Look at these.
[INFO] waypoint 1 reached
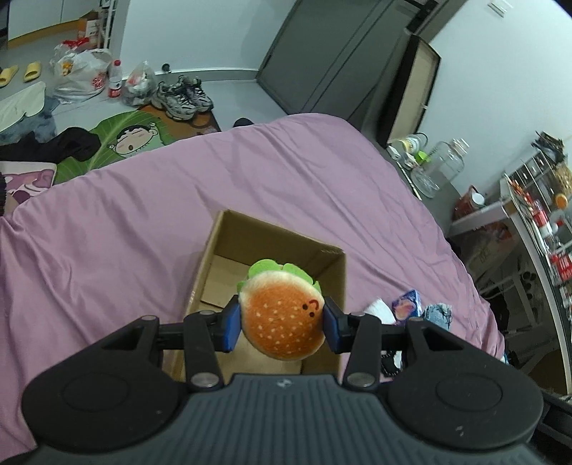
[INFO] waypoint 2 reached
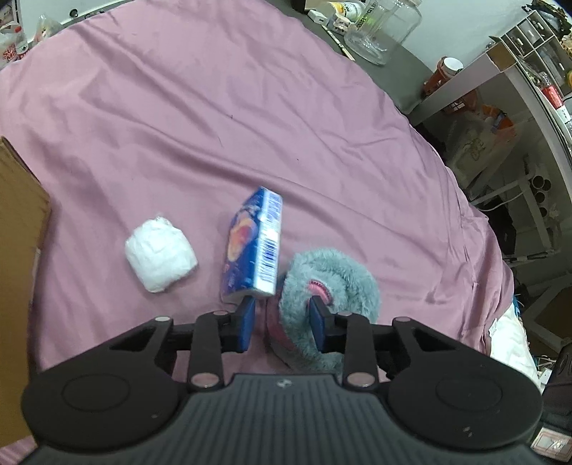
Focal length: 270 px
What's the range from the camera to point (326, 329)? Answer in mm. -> 105 mm
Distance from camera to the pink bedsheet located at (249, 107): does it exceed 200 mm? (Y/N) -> Y
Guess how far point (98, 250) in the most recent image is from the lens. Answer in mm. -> 170 mm
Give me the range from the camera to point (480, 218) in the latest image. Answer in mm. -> 375 mm
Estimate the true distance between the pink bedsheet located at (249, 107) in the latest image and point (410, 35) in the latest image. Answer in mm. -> 767 mm
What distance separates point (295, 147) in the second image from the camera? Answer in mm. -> 271 mm
